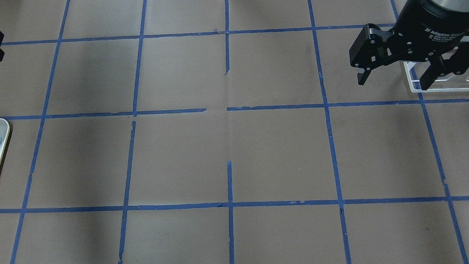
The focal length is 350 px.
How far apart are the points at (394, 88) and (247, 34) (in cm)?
41.2
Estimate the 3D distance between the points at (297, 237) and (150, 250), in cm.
31.8
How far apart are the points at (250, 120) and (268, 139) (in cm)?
6.7
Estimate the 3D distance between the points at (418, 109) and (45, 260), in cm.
93.8
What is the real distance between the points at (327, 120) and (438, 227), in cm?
32.6
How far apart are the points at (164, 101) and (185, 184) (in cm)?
22.7
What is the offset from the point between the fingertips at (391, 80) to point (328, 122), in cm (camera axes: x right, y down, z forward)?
0.6, 7.0, 33.1
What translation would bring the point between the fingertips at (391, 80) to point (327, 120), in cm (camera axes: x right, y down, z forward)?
0.4, 6.6, 33.4
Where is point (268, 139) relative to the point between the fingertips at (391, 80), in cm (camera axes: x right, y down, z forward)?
-14.4, 11.2, 31.8
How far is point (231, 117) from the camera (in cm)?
87.1
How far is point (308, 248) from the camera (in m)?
0.741
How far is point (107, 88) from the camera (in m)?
0.936
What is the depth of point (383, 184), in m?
0.786
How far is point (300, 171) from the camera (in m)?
0.807
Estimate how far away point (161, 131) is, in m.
0.870
